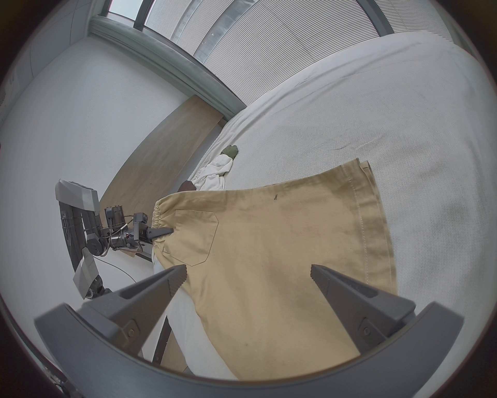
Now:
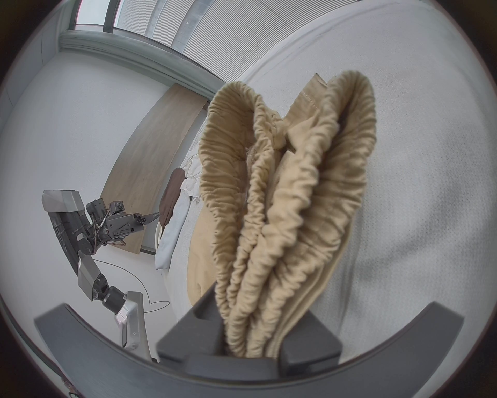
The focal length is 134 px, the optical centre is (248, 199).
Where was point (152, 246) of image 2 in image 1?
[149, 252]
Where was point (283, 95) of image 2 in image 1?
[305, 140]
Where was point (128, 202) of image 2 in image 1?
[131, 204]
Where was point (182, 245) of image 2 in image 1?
hidden
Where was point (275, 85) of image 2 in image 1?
[296, 125]
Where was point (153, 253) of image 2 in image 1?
[149, 260]
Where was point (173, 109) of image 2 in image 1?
[189, 120]
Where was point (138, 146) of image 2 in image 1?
[150, 151]
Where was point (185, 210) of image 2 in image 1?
hidden
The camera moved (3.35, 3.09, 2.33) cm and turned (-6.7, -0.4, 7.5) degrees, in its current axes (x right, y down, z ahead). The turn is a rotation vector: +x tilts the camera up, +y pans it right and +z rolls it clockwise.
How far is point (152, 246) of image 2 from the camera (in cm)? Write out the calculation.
Same point in image 1: (149, 252)
Lens distortion: too large to triangulate
Depth: about 81.2 cm
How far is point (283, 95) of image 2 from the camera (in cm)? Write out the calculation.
Same point in image 1: (305, 140)
Lens distortion: too large to triangulate
Depth: about 20.4 cm
